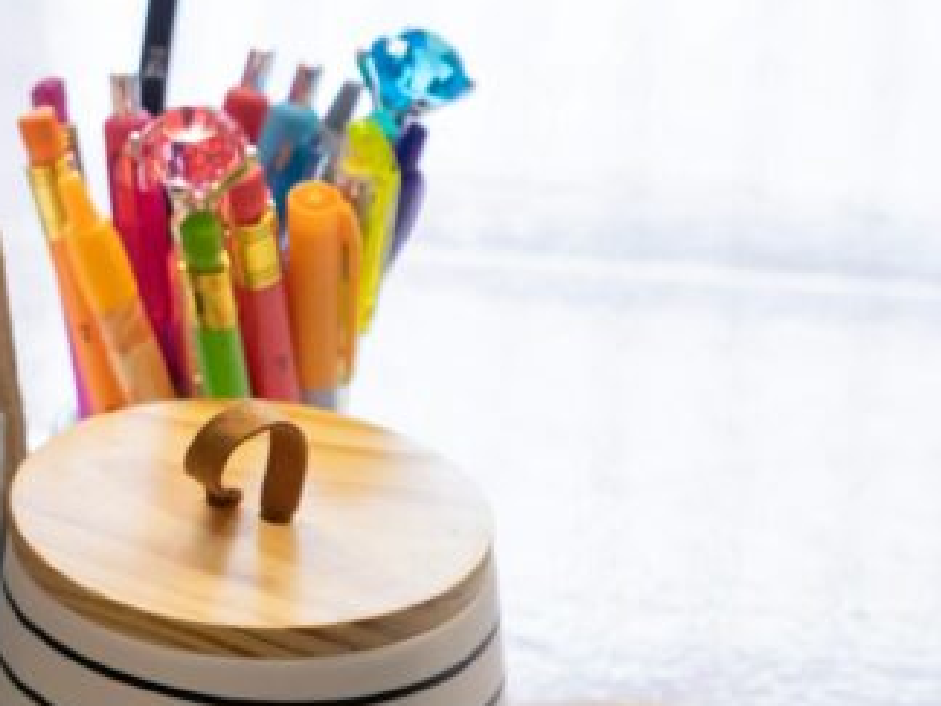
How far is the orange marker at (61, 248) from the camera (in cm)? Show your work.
Edges: (38, 106), (101, 411)
Physical size across the line of sight: about 7.6 cm
Size in the image = sqrt((101 - 38)^2 + (411 - 106)^2) = 311 px
Focal length: about 5810 px
Distance from the camera = focal length * physical size / size in the image = 5810 * 7.6 / 311 = 142.0 cm
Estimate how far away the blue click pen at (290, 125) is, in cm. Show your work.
Edges: (316, 64), (275, 206)
Physical size across the line of sight: about 3.6 cm
Size in the image = sqrt((316 - 275)^2 + (206 - 64)^2) = 148 px
Distance from the camera = focal length * physical size / size in the image = 5810 * 3.6 / 148 = 141.3 cm
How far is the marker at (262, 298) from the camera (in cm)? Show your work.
Edges: (247, 171), (281, 402)
Physical size across the line of sight: about 5.6 cm
Size in the image = sqrt((281 - 247)^2 + (402 - 171)^2) = 233 px
Distance from the camera = focal length * physical size / size in the image = 5810 * 5.6 / 233 = 139.6 cm
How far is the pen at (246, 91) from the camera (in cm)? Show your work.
Edges: (272, 52), (244, 137)
Physical size across the line of sight: about 2.2 cm
Size in the image = sqrt((272 - 244)^2 + (137 - 52)^2) = 89 px
Distance from the camera = focal length * physical size / size in the image = 5810 * 2.2 / 89 = 143.6 cm
